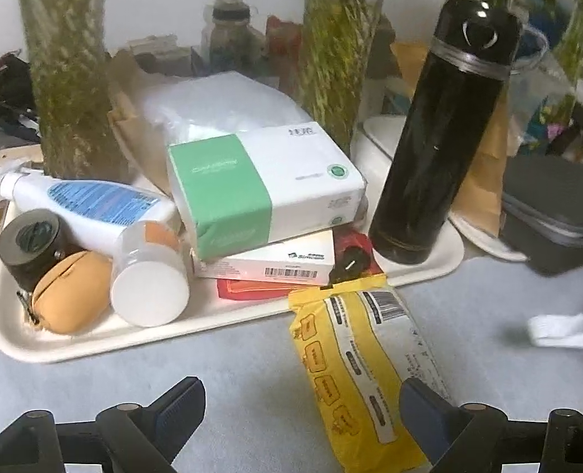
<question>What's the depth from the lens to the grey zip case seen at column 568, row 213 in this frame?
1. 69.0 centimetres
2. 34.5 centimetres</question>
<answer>2</answer>
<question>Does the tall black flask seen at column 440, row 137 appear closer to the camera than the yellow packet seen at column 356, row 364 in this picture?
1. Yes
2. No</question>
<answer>2</answer>
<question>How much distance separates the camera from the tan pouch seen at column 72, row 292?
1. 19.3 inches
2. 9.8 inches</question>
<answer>2</answer>
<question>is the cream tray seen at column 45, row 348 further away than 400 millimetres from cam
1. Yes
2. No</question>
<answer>2</answer>
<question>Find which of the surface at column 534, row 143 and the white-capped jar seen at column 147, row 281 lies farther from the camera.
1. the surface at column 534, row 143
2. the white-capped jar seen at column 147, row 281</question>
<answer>1</answer>
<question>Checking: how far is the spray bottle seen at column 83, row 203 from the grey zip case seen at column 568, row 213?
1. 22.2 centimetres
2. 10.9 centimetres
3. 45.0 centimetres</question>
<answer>3</answer>
